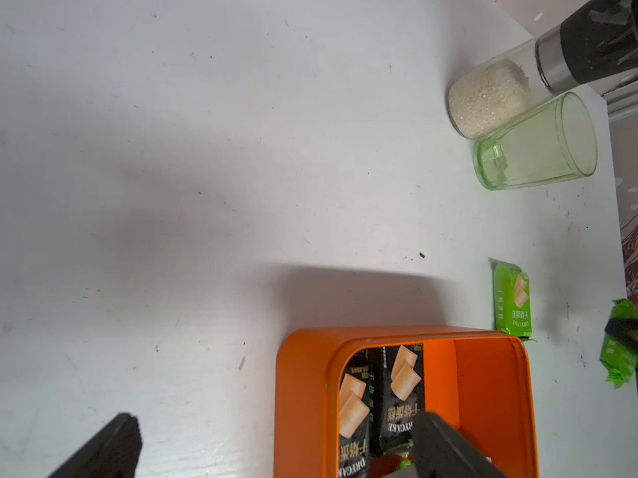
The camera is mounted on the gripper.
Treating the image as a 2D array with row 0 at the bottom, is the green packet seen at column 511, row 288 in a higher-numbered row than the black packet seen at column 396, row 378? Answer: Yes
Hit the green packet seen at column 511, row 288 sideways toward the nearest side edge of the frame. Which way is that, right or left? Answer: Right
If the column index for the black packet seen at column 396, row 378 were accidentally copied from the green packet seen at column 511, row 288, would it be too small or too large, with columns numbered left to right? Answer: Too large
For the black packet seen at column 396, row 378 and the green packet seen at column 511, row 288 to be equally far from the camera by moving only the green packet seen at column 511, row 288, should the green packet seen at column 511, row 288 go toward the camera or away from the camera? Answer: Toward the camera
